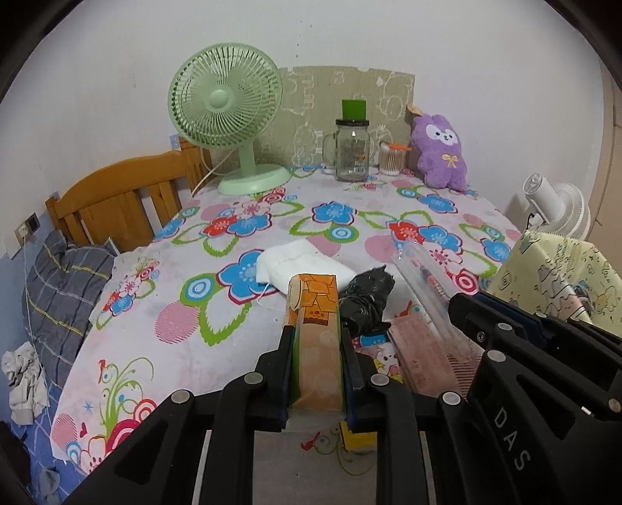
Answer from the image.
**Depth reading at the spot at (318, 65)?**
43.3 centimetres

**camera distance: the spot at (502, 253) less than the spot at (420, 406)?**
no

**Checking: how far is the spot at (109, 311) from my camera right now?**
23.3 centimetres

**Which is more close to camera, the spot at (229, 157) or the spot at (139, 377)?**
the spot at (139, 377)

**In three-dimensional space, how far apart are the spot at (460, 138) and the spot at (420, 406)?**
75.3 centimetres

